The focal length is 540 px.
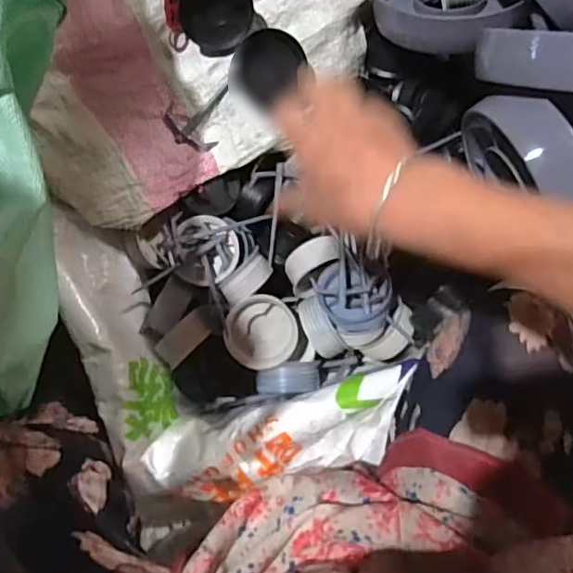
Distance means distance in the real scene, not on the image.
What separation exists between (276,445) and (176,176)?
11.67 inches

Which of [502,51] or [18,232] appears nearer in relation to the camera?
[18,232]

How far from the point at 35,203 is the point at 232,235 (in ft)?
0.88

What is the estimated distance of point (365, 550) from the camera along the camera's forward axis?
1.482 feet

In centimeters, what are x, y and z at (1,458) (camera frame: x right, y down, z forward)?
(-20.4, 12.2, 39.0)

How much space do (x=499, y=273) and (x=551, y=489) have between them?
0.21 m

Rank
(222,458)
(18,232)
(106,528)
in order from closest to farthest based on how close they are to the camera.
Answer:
(18,232), (106,528), (222,458)

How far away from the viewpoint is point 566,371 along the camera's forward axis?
0.43 m

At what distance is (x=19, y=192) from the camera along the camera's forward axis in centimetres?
35.6

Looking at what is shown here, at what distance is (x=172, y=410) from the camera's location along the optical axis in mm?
603

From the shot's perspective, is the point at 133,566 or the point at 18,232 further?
the point at 133,566

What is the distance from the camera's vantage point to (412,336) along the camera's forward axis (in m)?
0.58

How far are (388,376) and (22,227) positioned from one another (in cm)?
37.5

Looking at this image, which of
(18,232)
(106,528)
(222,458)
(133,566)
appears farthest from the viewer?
(222,458)

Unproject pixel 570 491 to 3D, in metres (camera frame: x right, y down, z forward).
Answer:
(0.215, 0.155, 0.434)

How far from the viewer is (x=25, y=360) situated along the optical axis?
48.0 centimetres

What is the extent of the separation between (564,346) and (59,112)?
503 millimetres

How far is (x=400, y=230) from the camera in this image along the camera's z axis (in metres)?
0.32

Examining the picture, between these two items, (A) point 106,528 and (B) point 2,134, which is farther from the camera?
(A) point 106,528

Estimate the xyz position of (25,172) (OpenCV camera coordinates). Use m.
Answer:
(-0.174, -0.076, 0.352)

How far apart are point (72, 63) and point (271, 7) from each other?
0.696 feet

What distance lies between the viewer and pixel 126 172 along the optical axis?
0.54 metres

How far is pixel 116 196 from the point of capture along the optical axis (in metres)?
0.55
